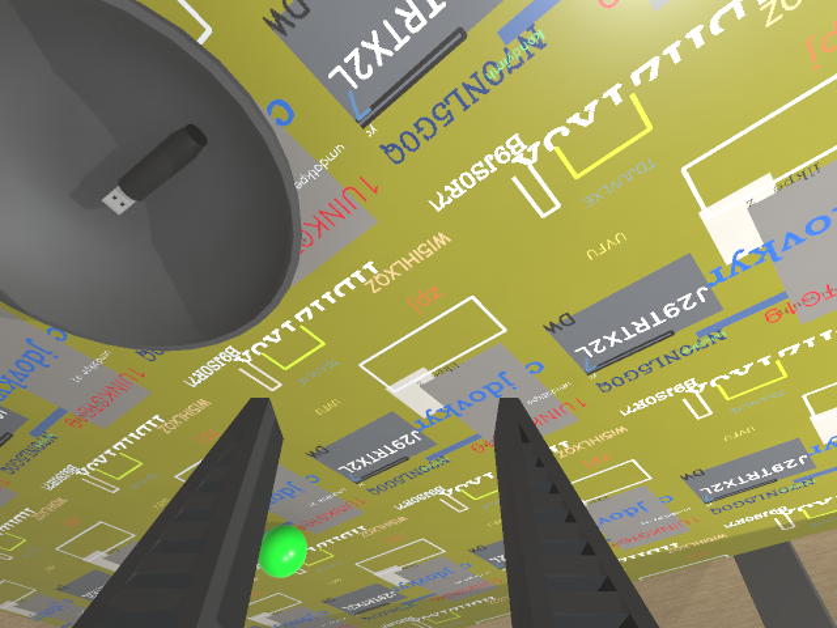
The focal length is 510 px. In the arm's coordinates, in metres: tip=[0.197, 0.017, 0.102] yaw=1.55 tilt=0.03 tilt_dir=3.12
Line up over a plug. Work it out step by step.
Plug: at (157, 168)
Going straight down, the gripper lands at: (403, 184)
Error right in the picture ≈ -0.090 m
Error up in the picture ≈ 0.015 m
Picture right, in the arm's axes = (cos(yaw), sin(yaw)) = (cos(1.55), sin(1.55)) = (0.021, 1.000)
Picture up, in the arm's axes = (-sin(yaw), cos(yaw)) = (-1.000, 0.021)
Move = error right × picture right + error up × picture up = -0.090 × (0.021, 1.000) + 0.015 × (-1.000, 0.021) = (-0.017, -0.090) m
New position = tip + move = (0.197, 0.017) + (-0.017, -0.090) = (0.180, -0.073) m
Distance to move = √((-0.017)² + (-0.090)²) = 0.092 m
Already lined up (within 0.02 m)? 0.092 ≥ 0.02, so no
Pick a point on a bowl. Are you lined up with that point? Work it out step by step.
Bowl: at (88, 135)
Going straight down, the gripper lands at: (403, 184)
Error right in the picture ≈ -0.120 m
Error up in the picture ≈ 0.024 m
Picture right, in the arm's axes = (cos(yaw), sin(yaw)) = (cos(1.55), sin(1.55)) = (0.021, 1.000)
Picture up, in the arm's axes = (-sin(yaw), cos(yaw)) = (-1.000, 0.021)
Move = error right × picture right + error up × picture up = -0.120 × (0.021, 1.000) + 0.024 × (-1.000, 0.021) = (-0.027, -0.119) m
New position = tip + move = (0.197, 0.017) + (-0.027, -0.119) = (0.170, -0.102) m
Distance to move = √((-0.027)² + (-0.119)²) = 0.122 m
Lined up (within 0.02 m)? 0.122 ≥ 0.02, so no
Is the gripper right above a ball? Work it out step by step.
Ball: at (283, 551)
Going straight down, the gripper lands at: (403, 184)
Error right in the picture ≈ -0.096 m
Error up in the picture ≈ -0.280 m
Picture right, in the arm's axes = (cos(yaw), sin(yaw)) = (cos(1.55), sin(1.55)) = (0.021, 1.000)
Picture up, in the arm's axes = (-sin(yaw), cos(yaw)) = (-1.000, 0.021)
Move = error right × picture right + error up × picture up = -0.096 × (0.021, 1.000) + (-0.280) × (-1.000, 0.021) = (0.278, -0.102) m
New position = tip + move = (0.197, 0.017) + (0.278, -0.102) = (0.475, -0.085) m
Distance to move = √(0.278² + (-0.102)²) = 0.296 m
Lined up (within 0.02 m)? 0.296 ≥ 0.02, so no
